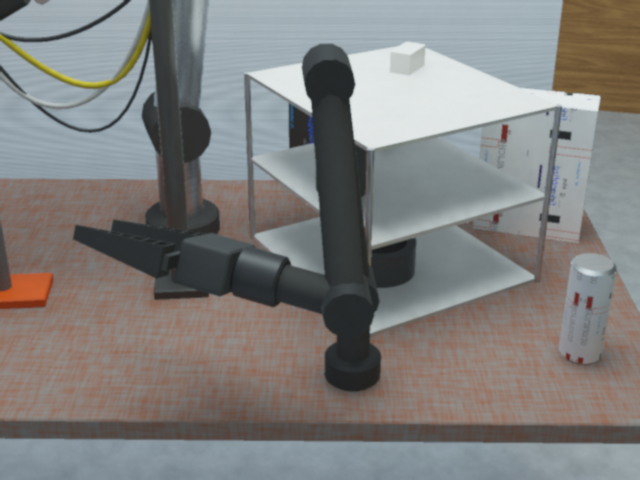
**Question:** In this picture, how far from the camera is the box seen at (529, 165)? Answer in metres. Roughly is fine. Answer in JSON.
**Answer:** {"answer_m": 1.4}

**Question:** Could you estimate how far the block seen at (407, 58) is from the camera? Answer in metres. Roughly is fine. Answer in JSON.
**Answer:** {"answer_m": 1.3}

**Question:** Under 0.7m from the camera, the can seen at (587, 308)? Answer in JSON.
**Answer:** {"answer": false}

